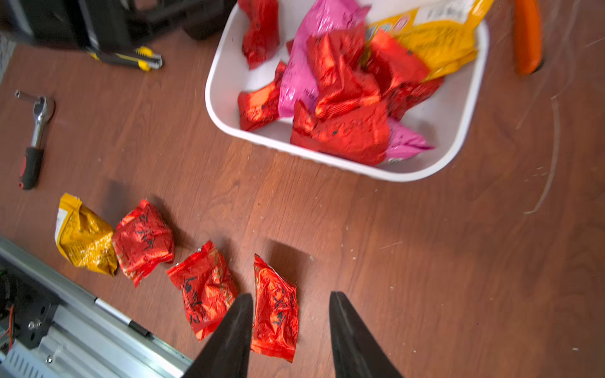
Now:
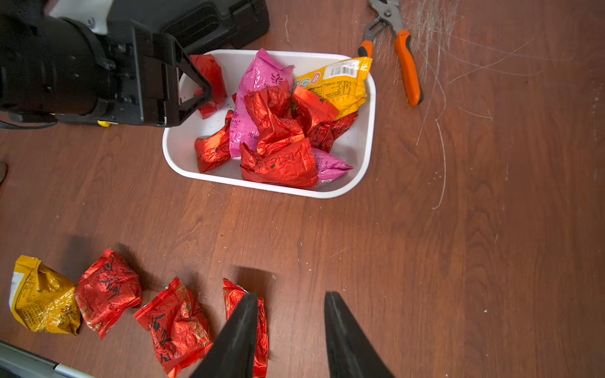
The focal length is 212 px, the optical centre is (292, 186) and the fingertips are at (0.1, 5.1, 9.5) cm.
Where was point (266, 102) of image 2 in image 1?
[337, 49]
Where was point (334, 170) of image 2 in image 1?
[410, 148]
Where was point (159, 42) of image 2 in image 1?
out of view
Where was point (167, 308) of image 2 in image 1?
[199, 271]
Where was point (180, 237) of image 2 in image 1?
[215, 199]
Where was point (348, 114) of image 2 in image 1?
[440, 76]
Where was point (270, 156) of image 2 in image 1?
[332, 120]
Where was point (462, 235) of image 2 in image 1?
[561, 252]
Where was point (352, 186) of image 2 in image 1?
[434, 170]
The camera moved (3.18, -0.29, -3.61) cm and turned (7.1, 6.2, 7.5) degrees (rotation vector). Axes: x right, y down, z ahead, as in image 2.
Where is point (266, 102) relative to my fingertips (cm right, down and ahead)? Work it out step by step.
In image 1: (337, 49)
Lens distortion: small
With the camera's turn undone = (337, 49) rotated by (-7.1, -6.2, -7.5) degrees = (296, 82)
Shift in x = 296 - 266 = 30 px
Pixels from centre = 296 - 292 = 4 px
Depth = (focal length · move right - pixels from centre · move ahead) / shift = (212 · 3.18 - 4 · (-3.61)) / 30 = (674.16 - (-14.44)) / 30 = 688.6 / 30 = 23.0 cm
Right of the camera ≈ -2.8 cm
Down from the camera ≈ -8.4 cm
From the fingertips = (right, down, depth) - fingertips = (-2.8, -8.4, 23.0) - (0.1, 5.1, 9.5) = (-2.9, -13.5, 13.5) cm
If I closed now, would that point be between the fingertips? no
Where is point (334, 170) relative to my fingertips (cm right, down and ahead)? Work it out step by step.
In image 1: (410, 148)
Lens distortion: small
With the camera's turn undone = (410, 148) rotated by (-7.1, -6.2, -7.5) degrees = (376, 163)
Shift in x = 376 - 334 = 42 px
Pixels from centre = 376 - 292 = 84 px
Depth = (focal length · move right - pixels from centre · move ahead) / shift = (212 · 3.18 - 84 · (-3.61)) / 42 = (674.16 - (-303.24)) / 42 = 977.4 / 42 = 23.3 cm
Right of the camera ≈ 4.6 cm
Down from the camera ≈ -1.6 cm
From the fingertips = (right, down, depth) - fingertips = (4.6, -1.6, 23.3) - (0.1, 5.1, 9.5) = (4.5, -6.7, 13.8) cm
If I closed now, would that point be between the fingertips? no
